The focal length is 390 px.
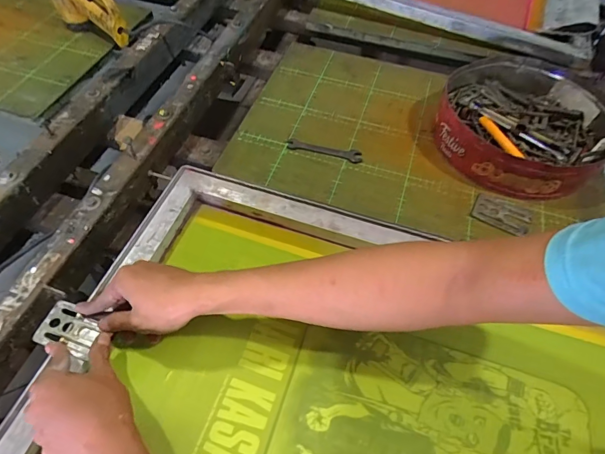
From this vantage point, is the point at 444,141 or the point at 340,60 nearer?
the point at 444,141

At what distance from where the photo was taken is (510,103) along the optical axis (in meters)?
0.68

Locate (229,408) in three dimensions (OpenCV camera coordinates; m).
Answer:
(-0.080, 0.197, 0.414)

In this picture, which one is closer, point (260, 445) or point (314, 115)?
point (260, 445)

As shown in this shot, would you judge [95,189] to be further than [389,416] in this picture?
Yes

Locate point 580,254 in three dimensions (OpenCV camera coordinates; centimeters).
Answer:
(19.2, 2.0, 27.6)

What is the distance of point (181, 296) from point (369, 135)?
44.5cm

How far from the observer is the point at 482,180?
0.61 metres

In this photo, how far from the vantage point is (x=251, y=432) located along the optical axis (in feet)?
1.32

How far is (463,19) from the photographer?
2.689 feet

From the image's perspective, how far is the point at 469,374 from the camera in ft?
1.47

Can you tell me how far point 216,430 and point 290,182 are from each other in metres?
0.36

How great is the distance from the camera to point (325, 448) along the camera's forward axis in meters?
0.40

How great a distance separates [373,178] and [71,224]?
435 millimetres

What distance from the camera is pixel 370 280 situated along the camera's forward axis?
0.36 metres

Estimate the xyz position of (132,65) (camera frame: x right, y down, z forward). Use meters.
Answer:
(-0.299, -0.284, 0.680)

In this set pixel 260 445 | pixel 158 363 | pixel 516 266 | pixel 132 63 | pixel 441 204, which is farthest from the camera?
pixel 132 63

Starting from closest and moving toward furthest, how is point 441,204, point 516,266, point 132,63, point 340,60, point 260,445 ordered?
point 516,266 < point 260,445 < point 441,204 < point 132,63 < point 340,60

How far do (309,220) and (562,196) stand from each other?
401mm

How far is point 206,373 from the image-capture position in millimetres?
433

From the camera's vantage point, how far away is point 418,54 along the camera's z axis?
34.04 inches

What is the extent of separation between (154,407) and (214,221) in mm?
253

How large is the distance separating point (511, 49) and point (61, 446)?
97.8cm
